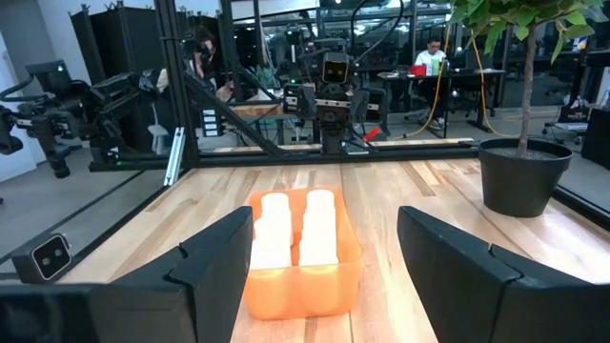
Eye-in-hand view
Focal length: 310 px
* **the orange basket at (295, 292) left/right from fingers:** 1.7 centimeters left
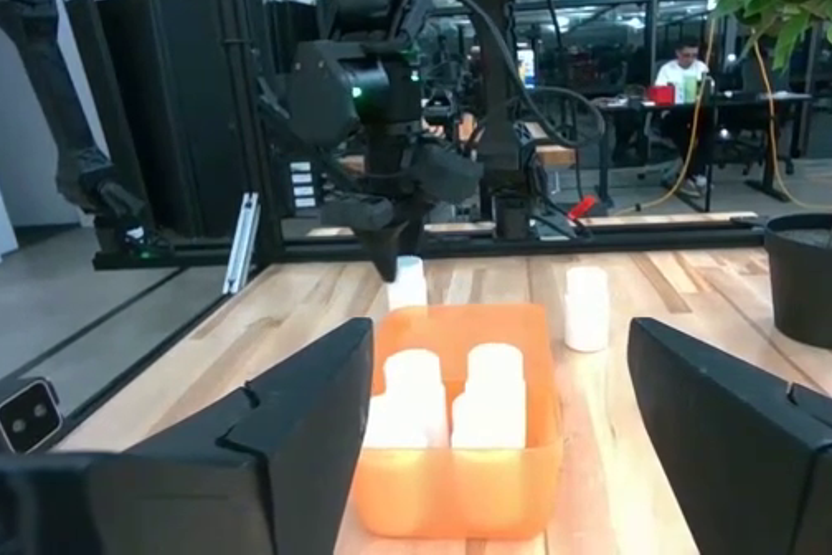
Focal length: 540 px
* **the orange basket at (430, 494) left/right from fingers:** 2.8 centimeters left
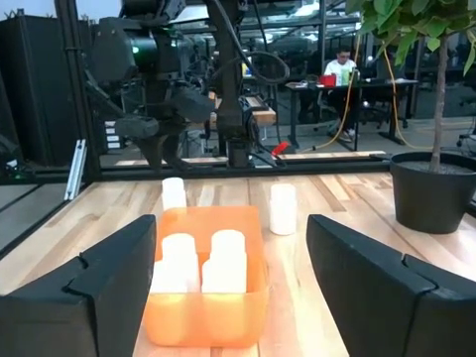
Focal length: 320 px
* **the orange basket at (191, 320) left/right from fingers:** 2.5 centimeters left
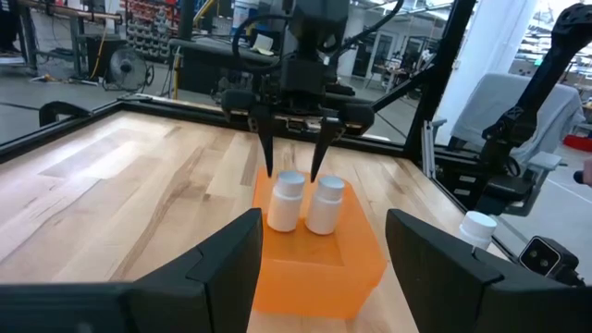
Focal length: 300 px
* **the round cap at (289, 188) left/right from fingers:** 2.3 centimeters left
